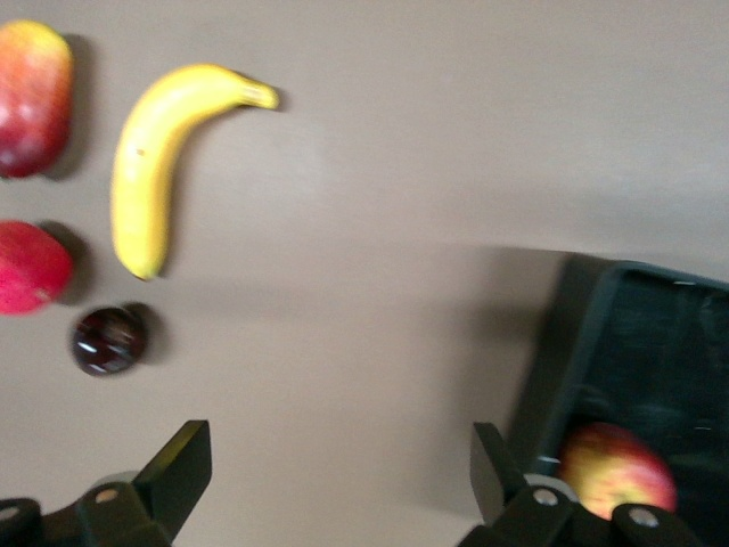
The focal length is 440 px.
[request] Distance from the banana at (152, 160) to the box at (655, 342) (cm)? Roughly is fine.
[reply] 42 centimeters
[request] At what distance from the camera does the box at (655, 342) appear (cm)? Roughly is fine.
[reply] 35 centimeters
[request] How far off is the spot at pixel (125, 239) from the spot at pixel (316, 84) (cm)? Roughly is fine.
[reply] 19 centimeters
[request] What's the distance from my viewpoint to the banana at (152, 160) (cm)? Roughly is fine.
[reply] 33 centimeters
